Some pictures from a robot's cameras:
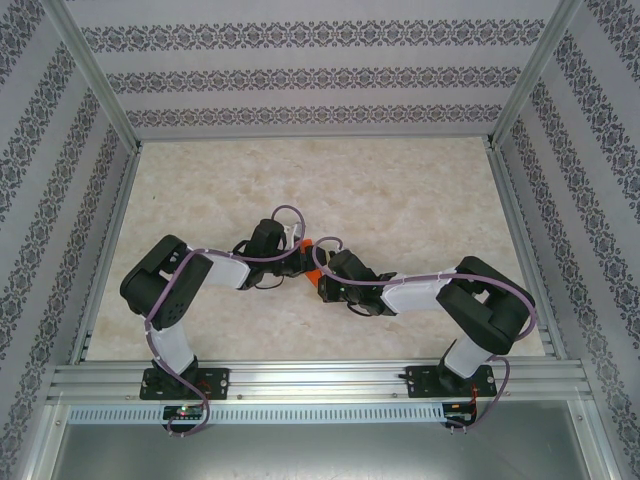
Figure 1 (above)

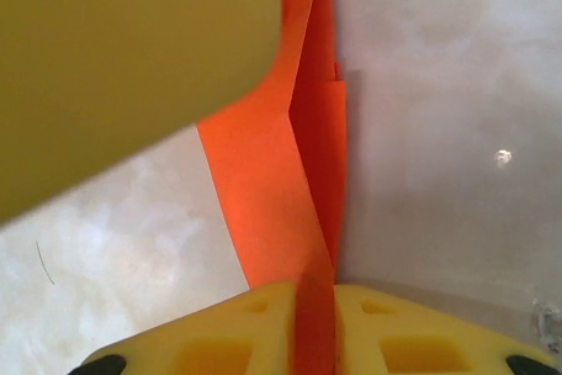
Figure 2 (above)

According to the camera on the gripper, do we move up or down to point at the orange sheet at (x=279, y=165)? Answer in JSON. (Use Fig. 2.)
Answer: {"value": "up"}
